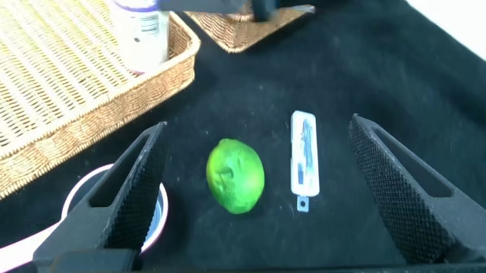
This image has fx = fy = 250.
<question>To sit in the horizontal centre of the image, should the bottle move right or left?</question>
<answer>Right.</answer>
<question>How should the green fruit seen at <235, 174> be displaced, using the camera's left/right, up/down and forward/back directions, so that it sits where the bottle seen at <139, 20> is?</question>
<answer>Left by 10.4 cm, up by 16.6 cm, forward by 0.6 cm.</answer>
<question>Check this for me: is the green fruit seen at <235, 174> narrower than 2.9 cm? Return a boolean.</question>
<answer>False</answer>
